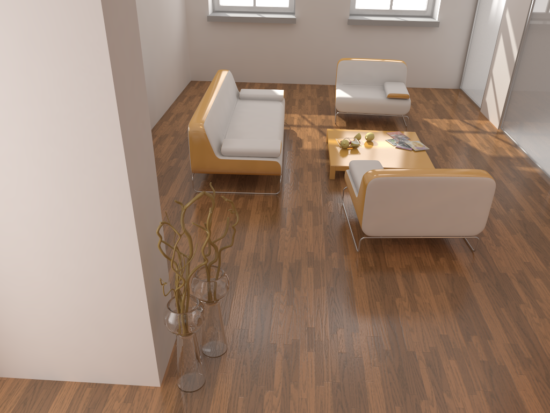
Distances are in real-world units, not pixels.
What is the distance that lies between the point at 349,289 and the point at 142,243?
161 cm

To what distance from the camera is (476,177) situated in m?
3.27

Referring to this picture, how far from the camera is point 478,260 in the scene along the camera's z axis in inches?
139

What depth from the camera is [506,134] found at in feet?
18.8

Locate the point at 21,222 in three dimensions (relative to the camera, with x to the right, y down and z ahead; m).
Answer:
(-1.09, 0.07, 2.04)

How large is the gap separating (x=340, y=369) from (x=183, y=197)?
7.48 feet

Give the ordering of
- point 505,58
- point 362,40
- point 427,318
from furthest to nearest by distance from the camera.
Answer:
point 362,40 > point 505,58 > point 427,318

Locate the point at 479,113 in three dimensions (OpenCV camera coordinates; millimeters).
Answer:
(2788, -1261, 6482)

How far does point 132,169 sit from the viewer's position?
6.41ft

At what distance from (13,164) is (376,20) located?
6.27 m

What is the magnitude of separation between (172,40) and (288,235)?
402 cm

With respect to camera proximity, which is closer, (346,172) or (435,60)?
(346,172)

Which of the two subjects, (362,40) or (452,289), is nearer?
(452,289)

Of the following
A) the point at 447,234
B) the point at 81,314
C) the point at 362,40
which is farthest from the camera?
the point at 362,40

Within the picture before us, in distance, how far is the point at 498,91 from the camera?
19.6 feet

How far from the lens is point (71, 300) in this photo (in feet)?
7.37

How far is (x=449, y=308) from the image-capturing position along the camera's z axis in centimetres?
307

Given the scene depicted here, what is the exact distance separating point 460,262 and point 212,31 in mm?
5434

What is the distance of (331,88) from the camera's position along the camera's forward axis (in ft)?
24.4

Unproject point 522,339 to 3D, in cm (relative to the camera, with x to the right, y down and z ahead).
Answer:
(148, 79, 285)

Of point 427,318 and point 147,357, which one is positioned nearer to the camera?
point 147,357

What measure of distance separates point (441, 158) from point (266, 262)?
2.68m

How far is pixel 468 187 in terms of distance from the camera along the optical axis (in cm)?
330
